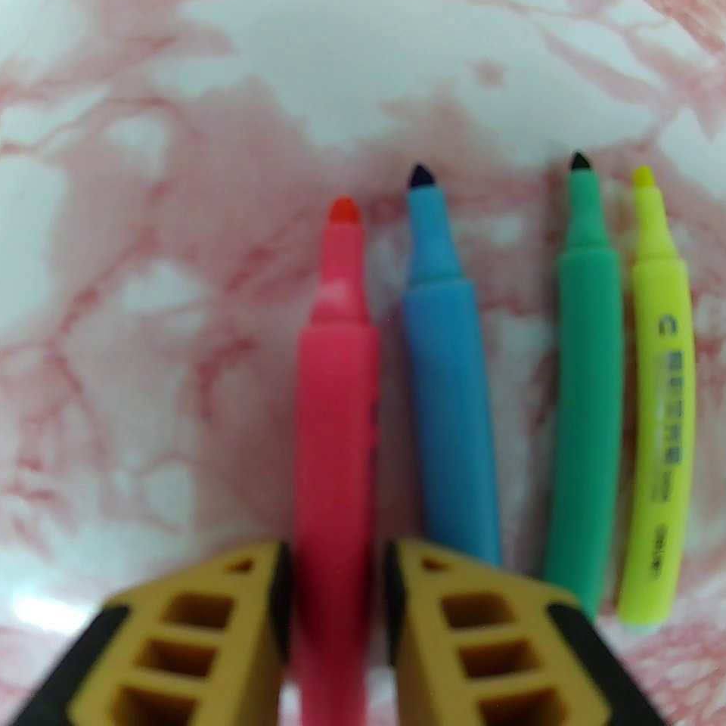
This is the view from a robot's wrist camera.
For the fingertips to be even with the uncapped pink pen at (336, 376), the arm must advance 0.6 inches.
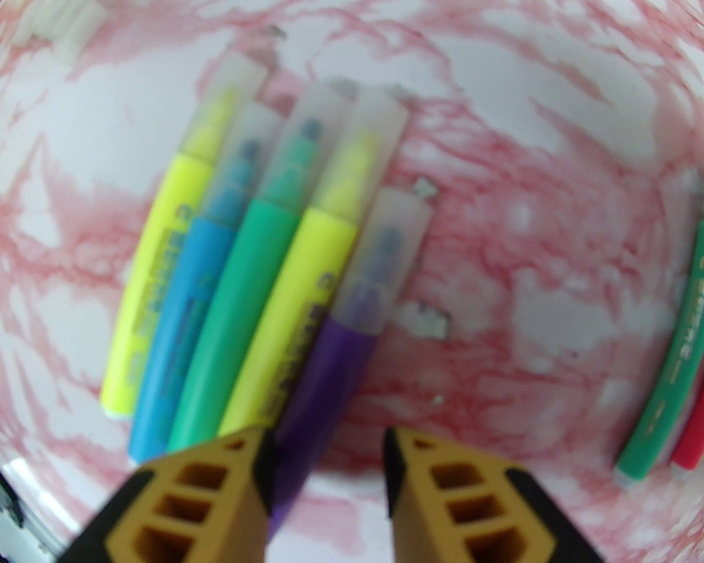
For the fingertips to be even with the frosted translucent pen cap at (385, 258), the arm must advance 0.9 inches.
